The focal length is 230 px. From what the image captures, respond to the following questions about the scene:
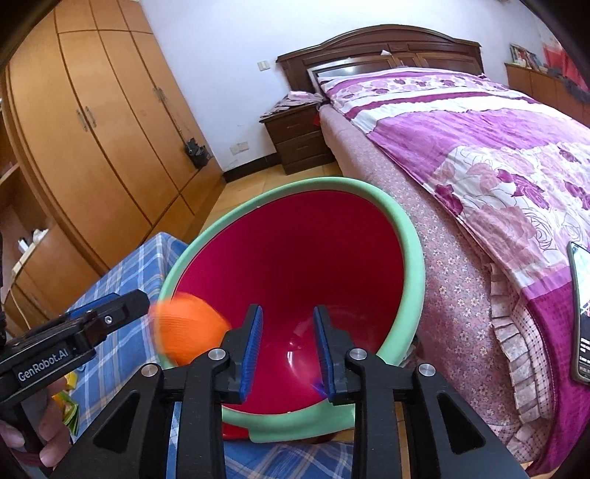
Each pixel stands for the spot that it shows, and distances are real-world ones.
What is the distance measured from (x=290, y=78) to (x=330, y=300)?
1.910 m

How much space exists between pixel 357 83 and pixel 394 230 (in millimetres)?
1651

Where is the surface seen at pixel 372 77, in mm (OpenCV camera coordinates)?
(611, -1291, 1237)

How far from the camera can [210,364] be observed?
70 mm

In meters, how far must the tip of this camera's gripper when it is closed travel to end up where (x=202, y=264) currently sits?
0.167

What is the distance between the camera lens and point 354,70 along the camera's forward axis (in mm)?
1328

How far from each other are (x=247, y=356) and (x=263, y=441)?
0.316 feet

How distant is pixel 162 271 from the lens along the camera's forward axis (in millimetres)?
315

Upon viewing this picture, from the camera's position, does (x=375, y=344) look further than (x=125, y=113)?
No

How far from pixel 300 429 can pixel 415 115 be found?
30.81 inches

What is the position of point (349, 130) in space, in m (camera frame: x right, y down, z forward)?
(0.242, -0.495, 0.814)

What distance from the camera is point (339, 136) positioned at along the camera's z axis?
2.841ft

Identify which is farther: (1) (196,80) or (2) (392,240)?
(1) (196,80)

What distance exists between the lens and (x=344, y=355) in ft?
0.254

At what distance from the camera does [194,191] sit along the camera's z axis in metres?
1.593

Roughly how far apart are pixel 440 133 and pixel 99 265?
1.273 meters

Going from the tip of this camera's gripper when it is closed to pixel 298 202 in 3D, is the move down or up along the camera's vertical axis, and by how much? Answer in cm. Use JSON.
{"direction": "up", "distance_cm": 9.3}

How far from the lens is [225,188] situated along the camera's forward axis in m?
2.109

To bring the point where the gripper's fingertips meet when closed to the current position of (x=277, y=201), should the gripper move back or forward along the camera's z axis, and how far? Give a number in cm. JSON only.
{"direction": "forward", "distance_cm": 13.4}

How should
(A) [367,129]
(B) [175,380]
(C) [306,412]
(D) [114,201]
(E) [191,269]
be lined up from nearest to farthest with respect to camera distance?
(B) [175,380] < (C) [306,412] < (E) [191,269] < (A) [367,129] < (D) [114,201]

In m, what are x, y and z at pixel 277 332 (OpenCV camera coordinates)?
(-0.022, 0.134, 0.368)

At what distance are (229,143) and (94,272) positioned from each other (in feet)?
5.450

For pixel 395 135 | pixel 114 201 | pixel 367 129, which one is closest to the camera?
pixel 395 135

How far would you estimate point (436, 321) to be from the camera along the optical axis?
0.242m

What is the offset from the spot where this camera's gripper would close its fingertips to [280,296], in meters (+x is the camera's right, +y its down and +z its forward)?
(-0.016, 0.030, 0.216)

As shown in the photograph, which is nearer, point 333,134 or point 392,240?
point 392,240

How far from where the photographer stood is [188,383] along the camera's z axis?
59 mm
